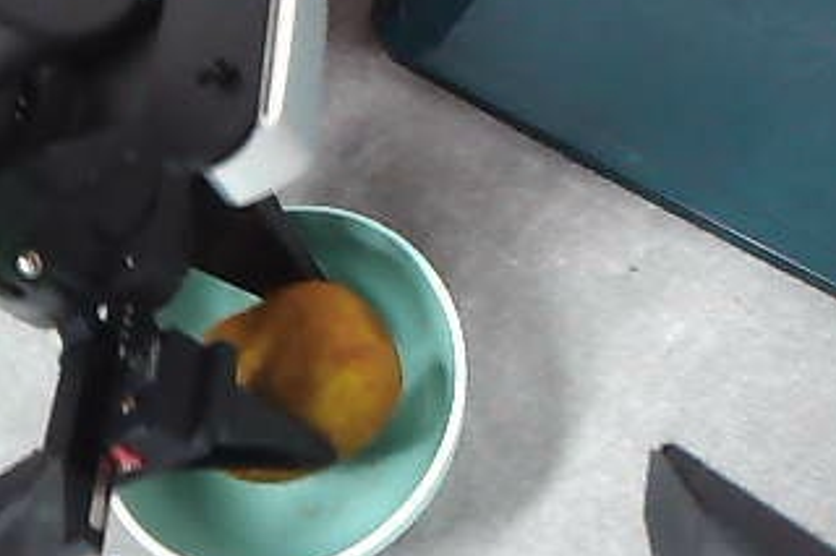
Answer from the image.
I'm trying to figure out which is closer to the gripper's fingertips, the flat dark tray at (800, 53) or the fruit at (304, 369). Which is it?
the fruit
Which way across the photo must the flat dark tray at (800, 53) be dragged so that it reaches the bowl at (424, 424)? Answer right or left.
left
